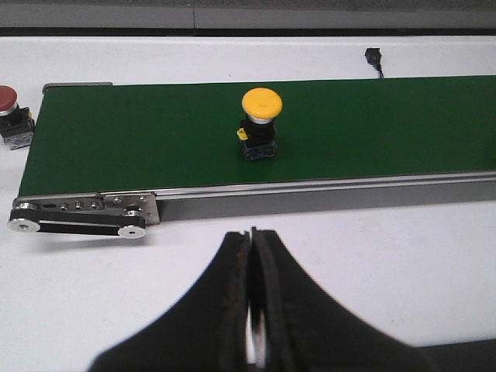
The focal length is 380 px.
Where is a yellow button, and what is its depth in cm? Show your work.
Pixel: (262, 104)
Opposite edges: (242, 103), (281, 103)
Size in the image = 281 − 242 = 39 px
Physical size ≈ 3.8 cm
Distance = focal length × physical size ÷ size in the image = 380 × 3.8 ÷ 39 = 37.0 cm
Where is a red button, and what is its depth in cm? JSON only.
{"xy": [8, 93], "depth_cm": 42.9}
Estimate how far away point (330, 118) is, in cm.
44.8
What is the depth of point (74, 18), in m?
0.59
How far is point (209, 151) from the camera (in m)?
0.41
